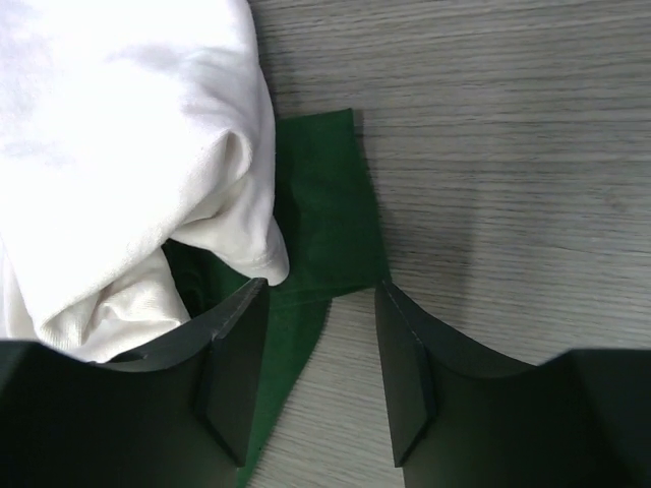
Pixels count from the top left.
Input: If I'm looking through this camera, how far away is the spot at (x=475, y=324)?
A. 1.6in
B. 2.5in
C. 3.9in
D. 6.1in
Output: D. 6.1in
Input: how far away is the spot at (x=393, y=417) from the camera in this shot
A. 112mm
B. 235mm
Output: A. 112mm
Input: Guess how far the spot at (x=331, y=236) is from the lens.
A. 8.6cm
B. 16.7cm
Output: B. 16.7cm
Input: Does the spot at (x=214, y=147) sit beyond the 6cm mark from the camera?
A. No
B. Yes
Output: B. Yes
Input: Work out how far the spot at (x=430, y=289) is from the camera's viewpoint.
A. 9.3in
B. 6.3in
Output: B. 6.3in
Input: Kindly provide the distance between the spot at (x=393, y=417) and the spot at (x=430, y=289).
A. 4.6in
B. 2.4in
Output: B. 2.4in
